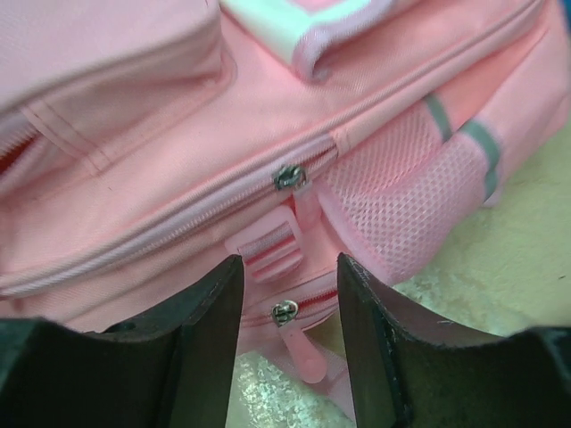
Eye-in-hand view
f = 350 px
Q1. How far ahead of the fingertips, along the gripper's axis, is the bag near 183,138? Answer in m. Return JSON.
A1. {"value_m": 0.029}

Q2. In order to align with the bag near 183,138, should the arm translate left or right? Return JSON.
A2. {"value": "left"}

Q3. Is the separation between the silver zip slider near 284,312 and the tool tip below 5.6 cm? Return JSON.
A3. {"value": true}

